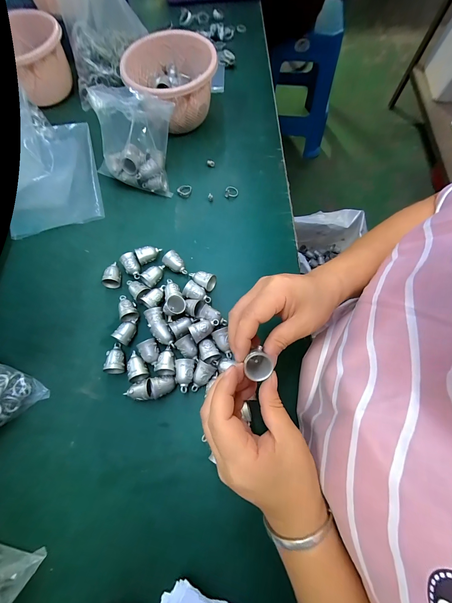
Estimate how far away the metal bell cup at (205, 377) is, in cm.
29.8
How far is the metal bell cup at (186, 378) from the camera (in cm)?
30.0
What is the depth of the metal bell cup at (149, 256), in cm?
36.2
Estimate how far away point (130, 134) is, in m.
0.34
